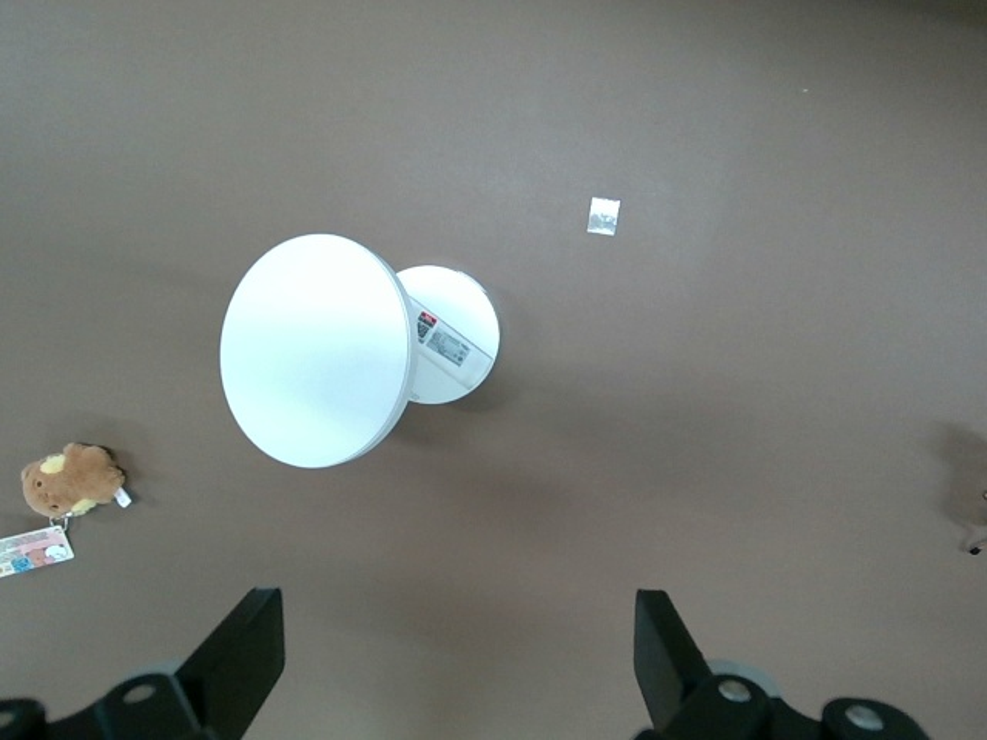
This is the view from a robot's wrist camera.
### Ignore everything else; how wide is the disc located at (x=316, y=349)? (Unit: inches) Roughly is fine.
Around 4 inches across.

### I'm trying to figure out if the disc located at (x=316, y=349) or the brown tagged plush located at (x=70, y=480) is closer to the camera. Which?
Going with the disc.

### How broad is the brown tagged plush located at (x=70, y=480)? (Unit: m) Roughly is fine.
The brown tagged plush located at (x=70, y=480): about 0.06 meters.

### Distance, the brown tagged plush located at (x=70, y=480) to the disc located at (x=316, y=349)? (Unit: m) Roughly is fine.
Around 0.41 meters.

